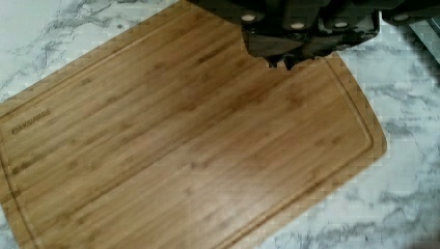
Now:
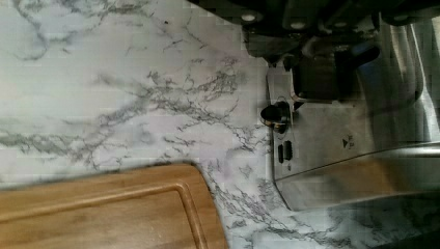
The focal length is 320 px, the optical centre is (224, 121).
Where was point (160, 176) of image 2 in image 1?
out of view
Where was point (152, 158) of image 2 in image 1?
out of view
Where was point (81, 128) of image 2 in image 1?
out of view
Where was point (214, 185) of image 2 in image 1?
out of view
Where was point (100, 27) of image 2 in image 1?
out of view
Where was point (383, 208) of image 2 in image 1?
out of view
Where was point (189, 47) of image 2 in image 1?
out of view
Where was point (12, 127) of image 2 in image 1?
out of view
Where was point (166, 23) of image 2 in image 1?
out of view
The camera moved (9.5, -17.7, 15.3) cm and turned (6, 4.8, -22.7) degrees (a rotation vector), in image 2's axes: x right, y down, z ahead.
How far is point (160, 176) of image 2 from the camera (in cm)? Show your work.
Match in image 1: out of view, so can't triangulate
Depth by eye ~ 28.3 cm
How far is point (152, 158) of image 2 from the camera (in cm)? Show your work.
Match in image 1: out of view, so can't triangulate
Depth by eye ~ 30.5 cm
